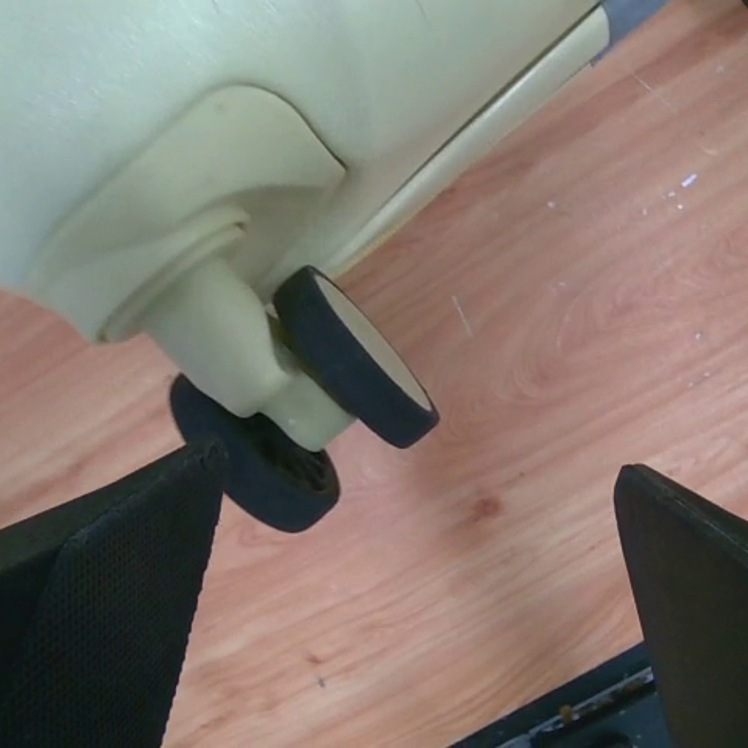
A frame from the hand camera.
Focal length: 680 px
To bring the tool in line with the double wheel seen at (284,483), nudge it left.
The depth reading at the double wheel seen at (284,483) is 18.2cm.
